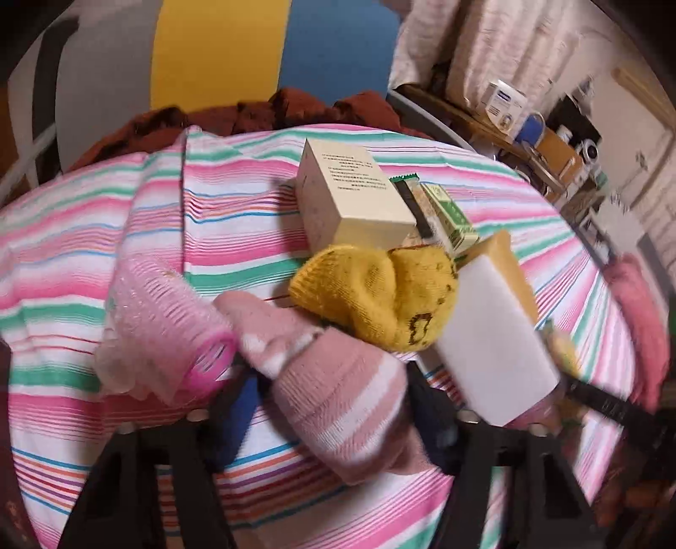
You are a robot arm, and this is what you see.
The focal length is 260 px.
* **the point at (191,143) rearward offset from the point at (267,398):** 80mm
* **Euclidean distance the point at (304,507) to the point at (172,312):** 103mm
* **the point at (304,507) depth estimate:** 88mm
